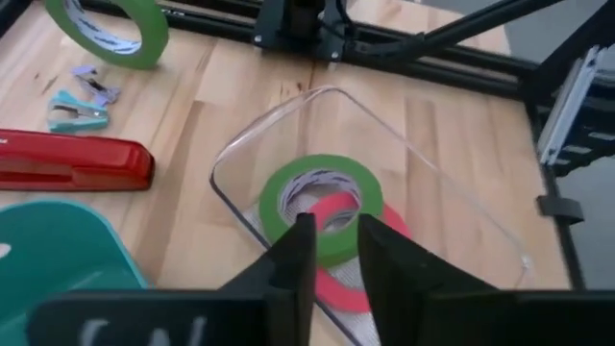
What's the depth to the green tape roll at (322, 208)?
[A] 12.6 inches
[B] 6.9 inches

[A]

Tell me the distance from the camera to the spot at (491, 266).
[A] 13.9 inches
[B] 7.2 inches
[C] 26.6 inches

[A]

Work out how far the spot at (573, 110) is from the camera's viewpoint.
[A] 7.4 inches
[B] 16.3 inches

[B]

Not the pixel distance, the real one: how far is the spot at (372, 108) from the green tape roll at (322, 208)?
[A] 25.4 inches
[B] 13.5 inches
[C] 7.2 inches
[D] 47.9 inches

[C]

What depth would a depth sensor at the camera report for the spot at (364, 64)?
[A] 8.0 inches
[B] 12.0 inches
[C] 17.9 inches

[C]

